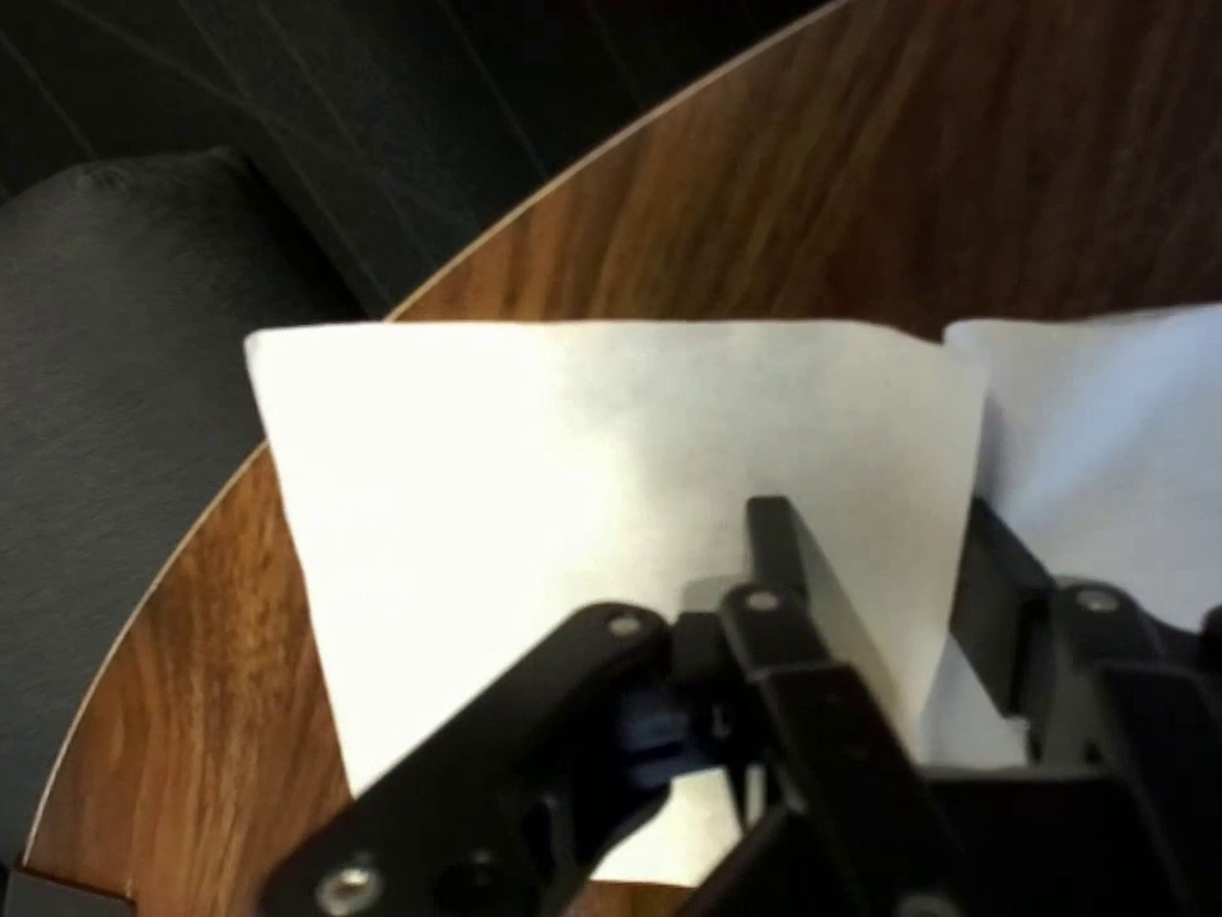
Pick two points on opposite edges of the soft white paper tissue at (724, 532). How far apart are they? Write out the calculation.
Real size ≈ 12.1 cm
Endpoints: (300, 562), (965, 515)
Size in pixels = sqrt((965 - 300)^2 + (562 - 515)^2) = 667 px
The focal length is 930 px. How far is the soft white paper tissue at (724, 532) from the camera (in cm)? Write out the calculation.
Distance from the camera = focal length * real size / size in pixels = 930 * 12.1 / 667 = 16.9 cm
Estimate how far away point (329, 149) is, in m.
1.15
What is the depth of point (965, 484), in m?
0.16
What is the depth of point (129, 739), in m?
0.19
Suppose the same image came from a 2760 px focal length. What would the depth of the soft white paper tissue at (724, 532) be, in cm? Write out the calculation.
Distance from the camera = focal length * real size / size in pixels = 2760 * 12.1 / 667 = 50.1 cm
